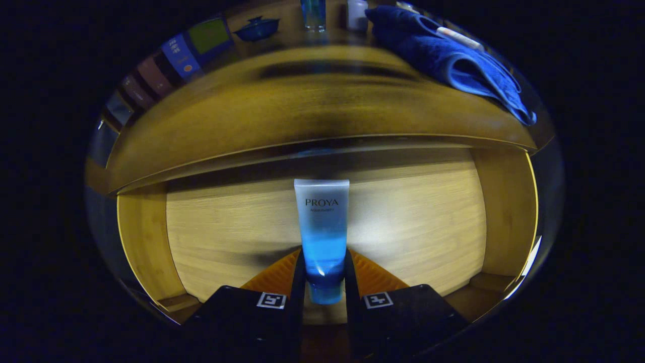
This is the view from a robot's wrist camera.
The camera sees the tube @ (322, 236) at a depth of 108 mm.
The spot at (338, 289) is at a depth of 116 mm.
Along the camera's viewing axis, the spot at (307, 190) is 99 mm out.
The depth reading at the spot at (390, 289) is 74 mm.
